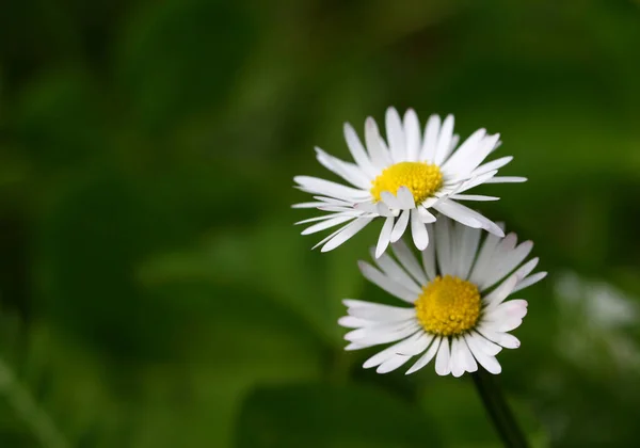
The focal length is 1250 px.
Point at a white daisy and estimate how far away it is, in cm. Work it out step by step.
Position in the image: (402, 180)
Edge pixels: (293, 206), (511, 157)
Size in the image = sqrt((511 - 293)^2 + (206 - 157)^2) = 223 px
Real size ≈ 2.4 cm
Distance = focal length * real size / size in the image = 1250 * 2.4 / 223 = 13.5 cm
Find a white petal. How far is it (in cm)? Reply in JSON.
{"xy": [381, 334], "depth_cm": 12.5}
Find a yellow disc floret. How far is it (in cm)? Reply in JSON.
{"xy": [410, 179], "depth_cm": 13.2}
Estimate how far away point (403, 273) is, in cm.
13.0
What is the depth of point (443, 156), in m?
0.138
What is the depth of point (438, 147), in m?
0.140
